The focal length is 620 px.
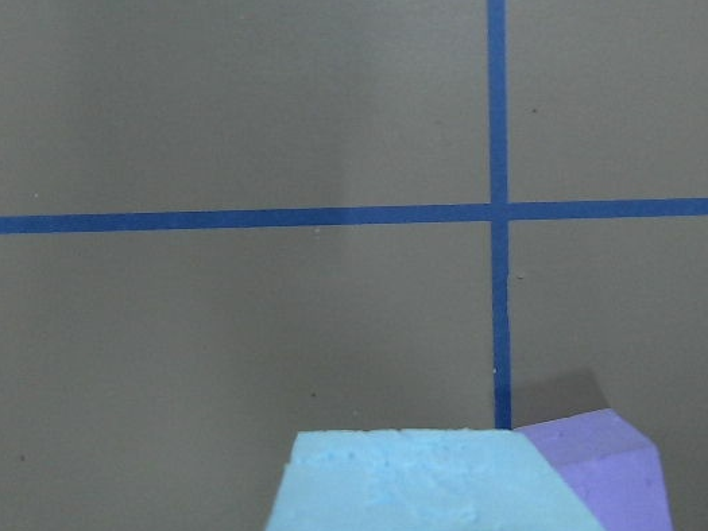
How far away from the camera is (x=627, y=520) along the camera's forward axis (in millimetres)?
303

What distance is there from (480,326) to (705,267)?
132 mm

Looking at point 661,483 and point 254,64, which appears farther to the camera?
point 254,64

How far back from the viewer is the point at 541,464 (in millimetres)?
126

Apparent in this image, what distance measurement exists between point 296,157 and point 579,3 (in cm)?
17.8

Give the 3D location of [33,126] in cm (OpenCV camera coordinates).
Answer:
(-18.0, -7.8, 34.8)

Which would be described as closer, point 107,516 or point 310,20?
point 310,20

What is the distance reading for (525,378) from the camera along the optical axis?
358 mm

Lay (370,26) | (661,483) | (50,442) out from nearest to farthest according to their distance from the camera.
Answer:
(661,483) < (370,26) < (50,442)

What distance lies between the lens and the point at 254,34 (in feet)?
1.12

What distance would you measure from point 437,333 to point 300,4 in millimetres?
200

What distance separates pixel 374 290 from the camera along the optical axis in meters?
0.35

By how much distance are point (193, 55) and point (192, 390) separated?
0.19 m

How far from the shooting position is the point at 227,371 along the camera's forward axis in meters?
0.36

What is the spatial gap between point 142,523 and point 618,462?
26.6 cm

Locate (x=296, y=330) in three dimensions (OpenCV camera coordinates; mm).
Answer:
(-33, 37, 358)

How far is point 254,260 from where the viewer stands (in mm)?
354

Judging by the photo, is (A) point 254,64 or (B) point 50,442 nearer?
(A) point 254,64

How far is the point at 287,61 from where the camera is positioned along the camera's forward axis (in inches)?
13.48

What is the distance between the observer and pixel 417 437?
0.14 metres

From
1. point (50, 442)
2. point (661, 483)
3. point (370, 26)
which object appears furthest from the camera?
point (50, 442)

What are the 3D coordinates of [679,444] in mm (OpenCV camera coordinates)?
(188, 103, 360)

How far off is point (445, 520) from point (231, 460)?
28.4 centimetres
